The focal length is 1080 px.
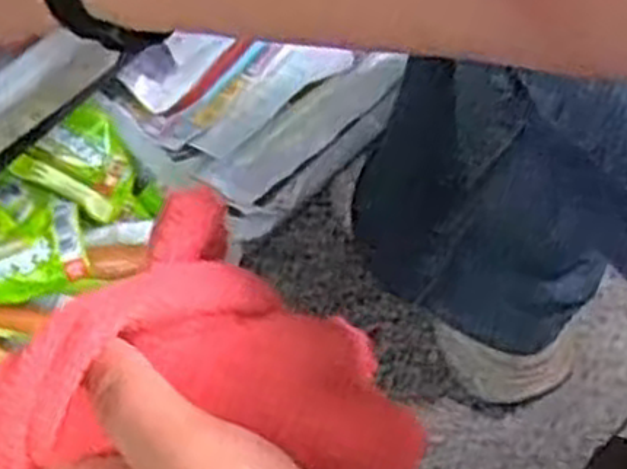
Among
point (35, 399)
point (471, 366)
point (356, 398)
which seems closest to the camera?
point (35, 399)

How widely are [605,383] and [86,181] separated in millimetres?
478

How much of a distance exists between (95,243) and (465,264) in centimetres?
25.5

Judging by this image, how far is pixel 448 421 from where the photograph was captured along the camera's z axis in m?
0.888

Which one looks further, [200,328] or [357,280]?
[357,280]

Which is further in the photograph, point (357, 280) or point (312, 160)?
point (357, 280)

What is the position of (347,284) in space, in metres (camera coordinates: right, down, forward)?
(0.029, 0.044, 0.933)

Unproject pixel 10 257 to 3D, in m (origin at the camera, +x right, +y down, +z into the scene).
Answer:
(-0.184, 0.014, 0.646)

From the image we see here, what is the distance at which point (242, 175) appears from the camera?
69.3 cm

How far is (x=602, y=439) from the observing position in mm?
904

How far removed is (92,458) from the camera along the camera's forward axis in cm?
31.0

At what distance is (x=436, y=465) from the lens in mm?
869

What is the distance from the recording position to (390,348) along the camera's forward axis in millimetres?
918

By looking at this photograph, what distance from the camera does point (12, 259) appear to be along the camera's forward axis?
64.5 centimetres

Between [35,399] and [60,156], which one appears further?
[60,156]

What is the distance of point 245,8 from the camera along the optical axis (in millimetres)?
387

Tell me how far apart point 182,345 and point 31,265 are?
345 millimetres

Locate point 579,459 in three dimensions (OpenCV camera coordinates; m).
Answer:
(0.217, 0.184, 0.894)

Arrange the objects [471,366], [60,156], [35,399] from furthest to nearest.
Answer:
[471,366] > [60,156] > [35,399]

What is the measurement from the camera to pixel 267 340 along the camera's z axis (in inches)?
13.87

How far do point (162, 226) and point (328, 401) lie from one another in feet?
0.263

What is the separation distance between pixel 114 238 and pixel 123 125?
0.077m

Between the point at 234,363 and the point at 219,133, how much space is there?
39.5cm
